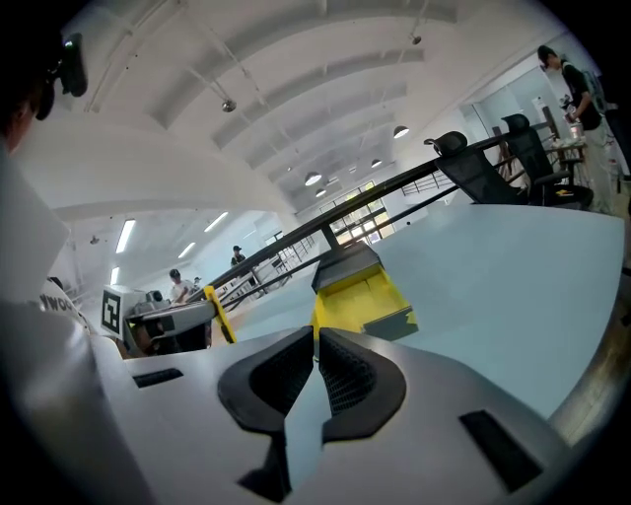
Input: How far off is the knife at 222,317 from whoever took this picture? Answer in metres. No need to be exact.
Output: Approx. 0.17 m.
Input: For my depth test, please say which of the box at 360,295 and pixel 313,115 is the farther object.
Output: Pixel 313,115.
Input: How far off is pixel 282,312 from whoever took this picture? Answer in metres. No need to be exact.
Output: Approx. 0.55 m.
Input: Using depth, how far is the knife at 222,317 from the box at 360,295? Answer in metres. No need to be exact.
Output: Approx. 0.31 m.
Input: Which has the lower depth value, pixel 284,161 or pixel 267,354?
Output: Pixel 267,354.
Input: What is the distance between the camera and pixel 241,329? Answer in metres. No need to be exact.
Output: Approx. 0.57 m.
